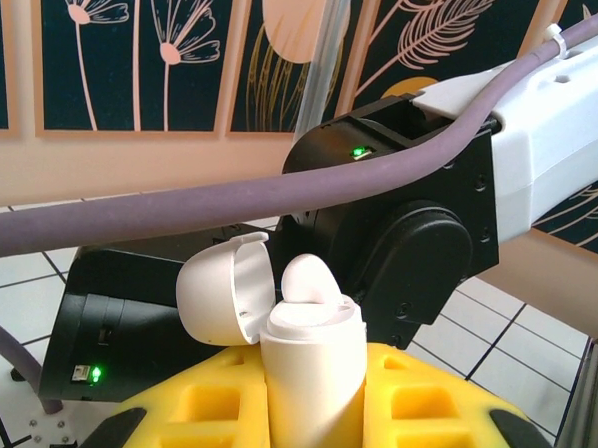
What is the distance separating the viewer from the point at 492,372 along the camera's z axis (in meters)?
0.483

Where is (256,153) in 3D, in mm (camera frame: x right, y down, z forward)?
(-99, -165, 926)

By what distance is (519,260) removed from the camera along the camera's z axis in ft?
2.410

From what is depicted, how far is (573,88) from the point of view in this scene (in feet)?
0.460

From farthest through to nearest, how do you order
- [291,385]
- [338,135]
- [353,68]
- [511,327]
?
[353,68]
[511,327]
[338,135]
[291,385]

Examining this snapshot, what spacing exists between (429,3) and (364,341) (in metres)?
0.869

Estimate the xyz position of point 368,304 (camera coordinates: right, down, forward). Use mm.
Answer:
(22, 25, 125)

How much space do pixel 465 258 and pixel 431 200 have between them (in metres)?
0.022

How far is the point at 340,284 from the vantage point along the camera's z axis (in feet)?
0.431

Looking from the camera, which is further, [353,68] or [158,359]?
[353,68]

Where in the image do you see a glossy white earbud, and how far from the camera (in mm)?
[308,278], 86 mm

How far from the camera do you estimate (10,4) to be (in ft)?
1.638

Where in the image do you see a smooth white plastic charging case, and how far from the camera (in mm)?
(312, 401), 69 mm

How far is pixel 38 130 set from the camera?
577 millimetres

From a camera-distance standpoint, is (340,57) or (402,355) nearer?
(402,355)

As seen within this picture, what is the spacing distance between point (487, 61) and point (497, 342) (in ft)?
1.656

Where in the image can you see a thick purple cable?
(187, 216)

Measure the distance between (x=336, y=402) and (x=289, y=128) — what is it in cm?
94.5

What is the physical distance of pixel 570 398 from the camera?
1.556 feet

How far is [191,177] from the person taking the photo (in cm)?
81.6
